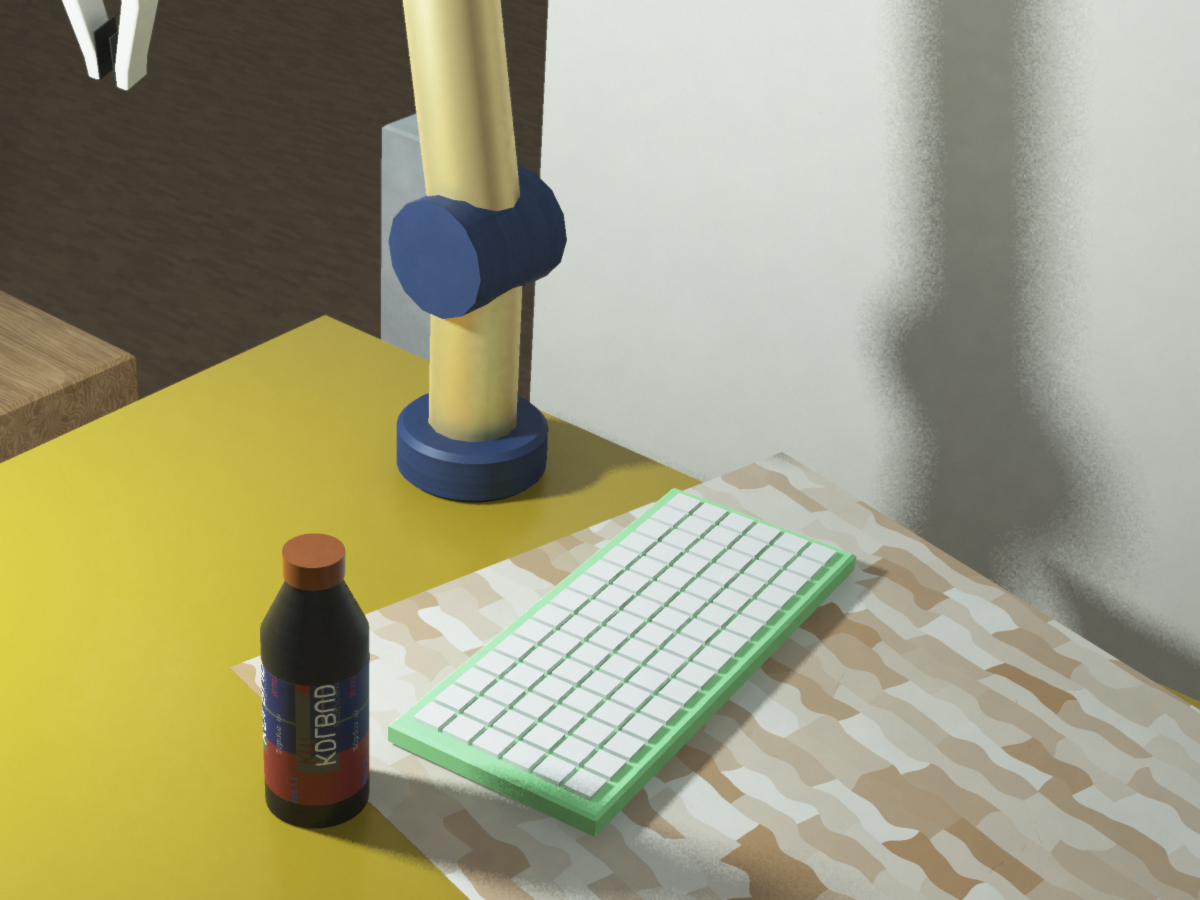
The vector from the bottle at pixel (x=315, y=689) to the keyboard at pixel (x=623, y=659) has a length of 0.2 m.
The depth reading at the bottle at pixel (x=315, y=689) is 1.0 m.
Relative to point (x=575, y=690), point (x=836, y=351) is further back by 0.5 m.
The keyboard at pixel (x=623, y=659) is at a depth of 1.1 m.
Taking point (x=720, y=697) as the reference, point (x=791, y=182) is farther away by 0.4 m.
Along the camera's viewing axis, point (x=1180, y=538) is 1.4 m out.
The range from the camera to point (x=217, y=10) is 4.9 m.
